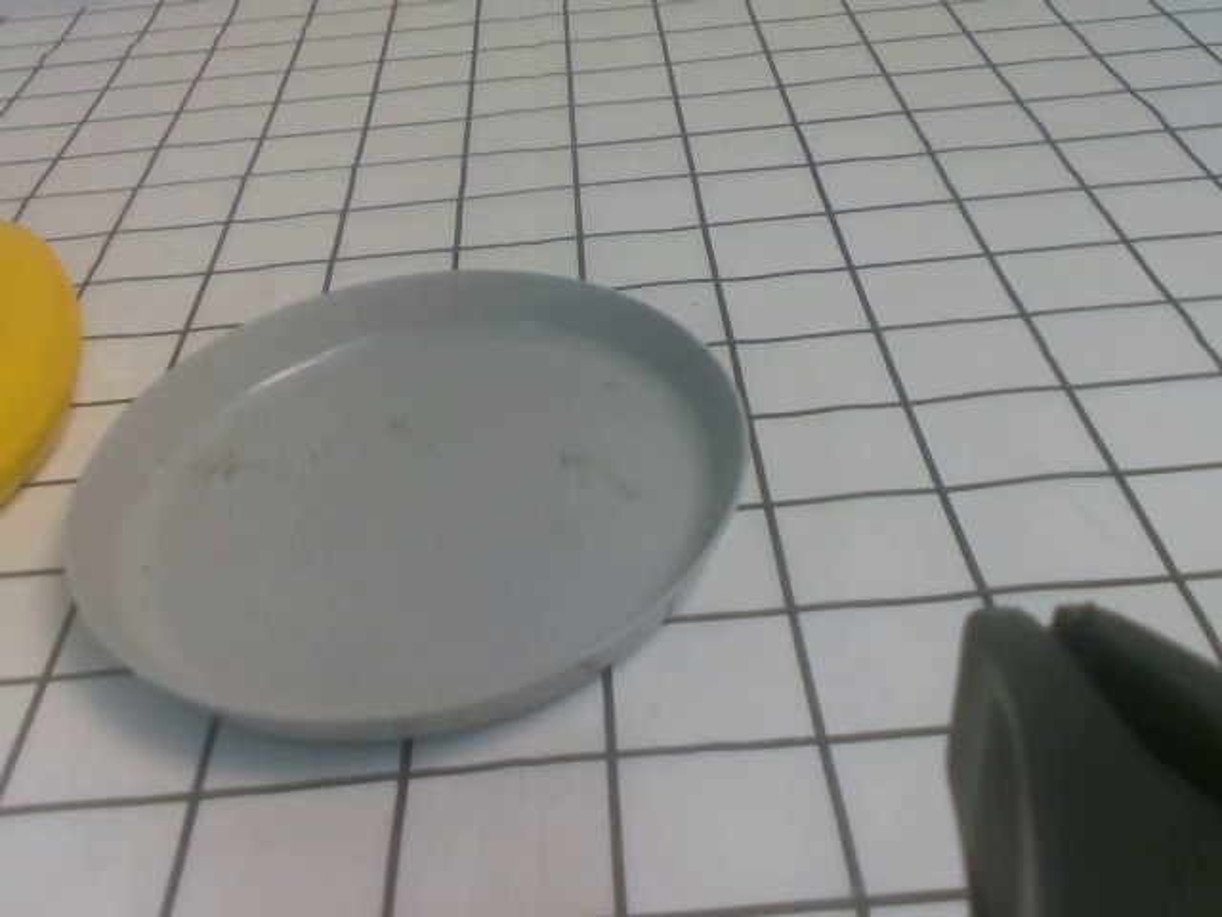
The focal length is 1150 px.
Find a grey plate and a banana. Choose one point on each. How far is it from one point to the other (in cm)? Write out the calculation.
Grey plate: at (411, 488), depth ~ 33.9 cm
Banana: at (29, 365), depth ~ 35.6 cm
Difference across the image ~ 12.4 cm
Depth difference = 35.6 - 33.9 = 1.7 cm
Straight-line distance = sqrt(difference across the image**2 + depth difference**2) = sqrt(12.4**2 + 1.7**2) = 12.5 cm
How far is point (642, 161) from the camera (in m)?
0.486
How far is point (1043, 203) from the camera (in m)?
0.429
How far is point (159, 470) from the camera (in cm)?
34.8
